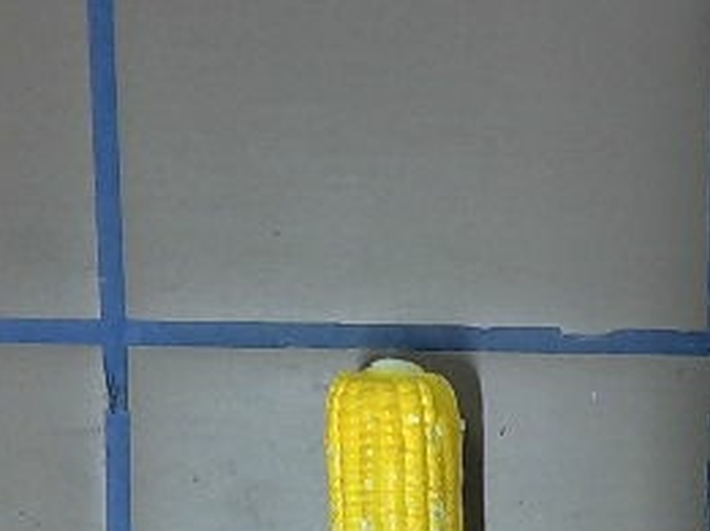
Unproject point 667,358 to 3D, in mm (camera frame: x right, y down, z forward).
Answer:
(119, 35, 473)

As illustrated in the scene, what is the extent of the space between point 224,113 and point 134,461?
0.14 meters

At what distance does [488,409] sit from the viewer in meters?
0.49

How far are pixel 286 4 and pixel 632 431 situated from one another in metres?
0.21

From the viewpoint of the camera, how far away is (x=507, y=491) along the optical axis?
19.16 inches

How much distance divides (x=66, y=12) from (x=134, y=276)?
102mm

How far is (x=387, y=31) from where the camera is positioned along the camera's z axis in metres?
0.49

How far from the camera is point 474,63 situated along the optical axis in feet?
1.59

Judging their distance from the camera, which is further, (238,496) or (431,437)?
(238,496)

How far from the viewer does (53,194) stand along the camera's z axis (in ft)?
1.70

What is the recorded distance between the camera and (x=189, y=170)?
0.51m

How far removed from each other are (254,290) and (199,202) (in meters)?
0.04

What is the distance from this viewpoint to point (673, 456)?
1.554 ft

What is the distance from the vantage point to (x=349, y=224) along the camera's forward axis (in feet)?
1.63

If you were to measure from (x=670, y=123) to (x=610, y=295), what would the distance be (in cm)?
6.8

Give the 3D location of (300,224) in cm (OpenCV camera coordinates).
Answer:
(-2.0, -1.5, 49.9)

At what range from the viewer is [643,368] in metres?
0.47

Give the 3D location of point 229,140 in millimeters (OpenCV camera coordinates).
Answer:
(-47, -47, 503)

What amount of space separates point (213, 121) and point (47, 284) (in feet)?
0.30
